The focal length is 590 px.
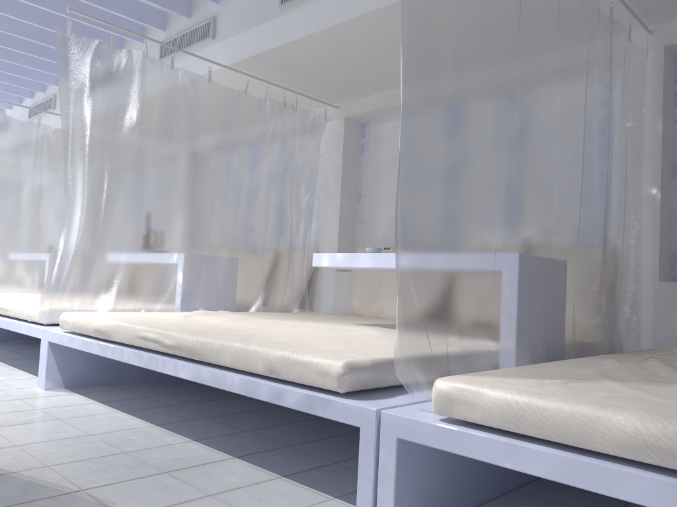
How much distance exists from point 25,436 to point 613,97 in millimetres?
2752

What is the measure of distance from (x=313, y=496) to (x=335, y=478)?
0.17 meters

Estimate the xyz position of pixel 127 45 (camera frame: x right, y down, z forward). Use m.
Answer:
(-1.76, -1.74, 4.89)

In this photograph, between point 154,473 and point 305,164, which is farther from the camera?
point 305,164

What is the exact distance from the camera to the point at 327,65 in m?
3.75

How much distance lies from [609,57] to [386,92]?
184cm

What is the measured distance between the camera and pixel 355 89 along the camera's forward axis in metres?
4.18

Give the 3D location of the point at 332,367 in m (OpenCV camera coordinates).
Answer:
(-0.02, 0.31, 1.58)

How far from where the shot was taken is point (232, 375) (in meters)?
1.87

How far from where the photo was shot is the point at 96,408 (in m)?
2.59

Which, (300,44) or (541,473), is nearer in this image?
(541,473)

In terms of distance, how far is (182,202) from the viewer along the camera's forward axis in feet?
11.6

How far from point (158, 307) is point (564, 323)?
89.1 inches

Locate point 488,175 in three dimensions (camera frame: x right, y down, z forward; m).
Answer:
(0.46, -0.24, 1.80)

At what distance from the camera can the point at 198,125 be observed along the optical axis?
357 cm

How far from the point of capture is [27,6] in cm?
440

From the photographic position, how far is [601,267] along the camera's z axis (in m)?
2.46

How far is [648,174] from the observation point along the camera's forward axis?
294 cm

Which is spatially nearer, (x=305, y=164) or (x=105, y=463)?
(x=105, y=463)

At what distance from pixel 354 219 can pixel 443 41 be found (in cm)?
294

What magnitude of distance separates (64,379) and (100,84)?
1580 mm

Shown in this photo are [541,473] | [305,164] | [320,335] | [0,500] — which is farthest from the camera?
[305,164]

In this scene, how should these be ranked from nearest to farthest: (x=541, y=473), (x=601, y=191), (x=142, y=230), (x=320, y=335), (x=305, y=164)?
(x=541, y=473)
(x=320, y=335)
(x=601, y=191)
(x=142, y=230)
(x=305, y=164)
